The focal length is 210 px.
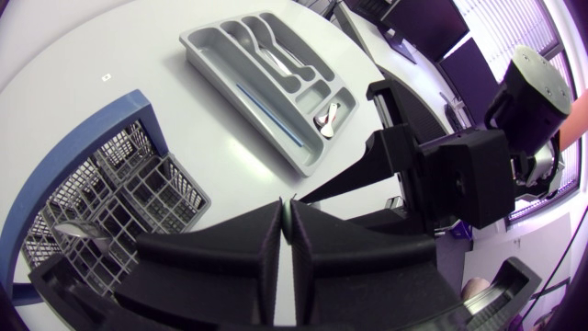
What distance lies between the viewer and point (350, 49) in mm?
714

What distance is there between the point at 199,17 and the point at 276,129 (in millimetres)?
373

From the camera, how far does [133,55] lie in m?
0.31

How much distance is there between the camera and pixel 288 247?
31.3cm

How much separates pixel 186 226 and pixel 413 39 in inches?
55.24

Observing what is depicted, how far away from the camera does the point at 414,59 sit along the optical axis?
125.6 centimetres

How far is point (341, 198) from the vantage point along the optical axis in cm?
40.3

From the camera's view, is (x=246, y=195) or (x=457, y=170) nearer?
(x=457, y=170)

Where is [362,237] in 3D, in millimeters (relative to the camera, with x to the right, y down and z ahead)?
(21, 24, 50)

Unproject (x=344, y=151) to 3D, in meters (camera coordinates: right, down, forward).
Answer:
(0.133, 0.003, 0.459)

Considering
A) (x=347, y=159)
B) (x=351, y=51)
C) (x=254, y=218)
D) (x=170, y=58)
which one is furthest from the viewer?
(x=351, y=51)

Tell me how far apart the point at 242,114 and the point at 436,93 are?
1.48m

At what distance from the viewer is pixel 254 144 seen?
14.25 inches

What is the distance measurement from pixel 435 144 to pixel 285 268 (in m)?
0.28

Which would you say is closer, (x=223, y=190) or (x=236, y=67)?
(x=223, y=190)

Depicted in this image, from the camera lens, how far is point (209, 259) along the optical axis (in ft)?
0.12

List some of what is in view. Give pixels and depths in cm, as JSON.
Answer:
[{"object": "spoon", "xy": [331, 116], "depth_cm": 46.6}, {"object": "blue stick", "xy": [268, 113], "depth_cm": 39.8}]

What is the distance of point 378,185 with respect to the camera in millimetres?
472
